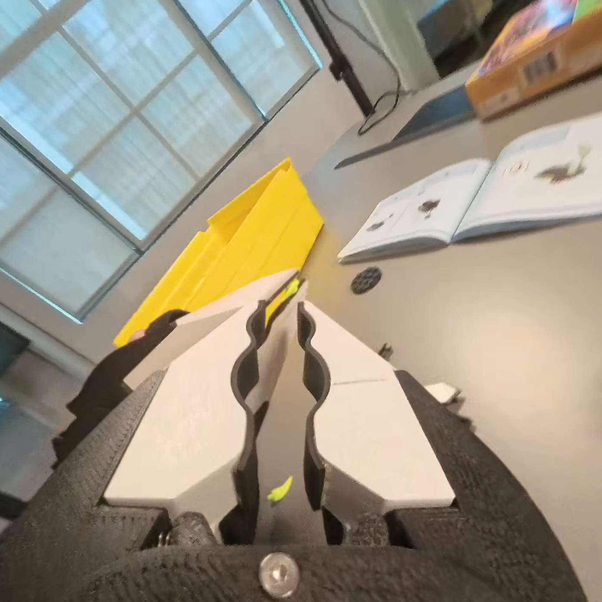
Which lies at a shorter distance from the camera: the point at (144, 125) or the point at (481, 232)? point at (481, 232)
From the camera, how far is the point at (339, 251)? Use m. 0.43
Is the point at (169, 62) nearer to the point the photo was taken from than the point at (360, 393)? No
